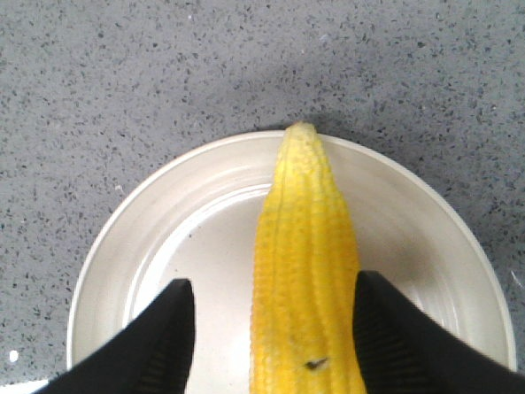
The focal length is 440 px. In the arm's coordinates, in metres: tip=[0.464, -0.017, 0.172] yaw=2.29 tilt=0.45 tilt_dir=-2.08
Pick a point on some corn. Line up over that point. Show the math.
Corn: pixel (305, 381)
Where the gripper would land: (291, 277)
Error right in the picture ≈ 0.006 m
Error up in the picture ≈ -0.037 m
Picture right, in the arm's axes = (cos(yaw), sin(yaw)) = (cos(2.29), sin(2.29)) = (-0.659, 0.752)
Picture up, in the arm's axes = (-sin(yaw), cos(yaw)) = (-0.752, -0.659)
Move = error right · picture right + error up · picture up = 0.006 · (-0.659, 0.752) + (-0.037) · (-0.752, -0.659) = (0.024, 0.029) m
Target = tip + move = (0.464, -0.017) + (0.024, 0.029) = (0.488, 0.012) m
Length of the move = √(0.024² + 0.029²) = 0.038 m
Lined up before the move (within 0.02 m)? 0.038 ≥ 0.02, so no
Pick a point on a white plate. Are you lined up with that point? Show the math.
White plate: pixel (186, 225)
Where the gripper would land: (291, 277)
Error right in the picture ≈ -0.059 m
Error up in the picture ≈ 0.019 m
Picture right, in the arm's axes = (cos(yaw), sin(yaw)) = (cos(2.29), sin(2.29)) = (-0.659, 0.752)
Picture up, in the arm's axes = (-sin(yaw), cos(yaw)) = (-0.752, -0.659)
Move = error right · picture right + error up · picture up = -0.059 · (-0.659, 0.752) + 0.019 · (-0.752, -0.659) = (0.025, -0.057) m
Target = tip + move = (0.464, -0.017) + (0.025, -0.057) = (0.489, -0.074) m
Length of the move = √(0.025² + (-0.057)²) = 0.062 m
Lined up (within 0.02 m)? 0.062 ≥ 0.02, so no
